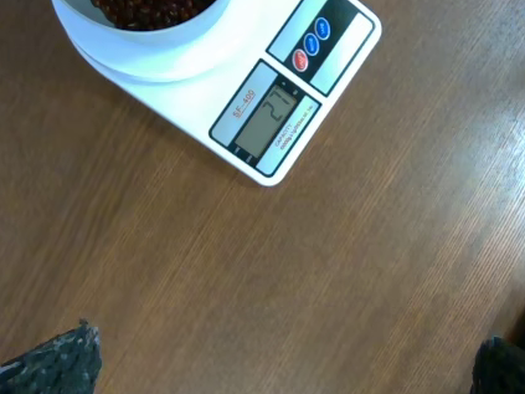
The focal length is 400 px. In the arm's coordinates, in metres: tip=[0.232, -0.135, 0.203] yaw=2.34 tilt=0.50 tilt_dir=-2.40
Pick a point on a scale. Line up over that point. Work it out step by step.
Scale: pixel (281, 107)
Where the gripper would land: (287, 268)
Gap right in the image ≈ -0.005 m
Gap up in the image ≈ 0.118 m
Image right, in the arm's axes = (cos(yaw), sin(yaw)) = (cos(2.34), sin(2.34)) = (-0.696, 0.718)
Image up, in the arm's axes = (-sin(yaw), cos(yaw)) = (-0.718, -0.696)
Move = gap right × image right + gap up × image up = -0.005 × (-0.696, 0.718) + 0.118 × (-0.718, -0.696) = (-0.081, -0.086) m
Goal = tip + move = (0.232, -0.135) + (-0.081, -0.086) = (0.151, -0.221) m
Distance to move = √((-0.081)² + (-0.086)²) = 0.118 m
Lined up already (within 0.02 m)? 0.118 ≥ 0.02, so no
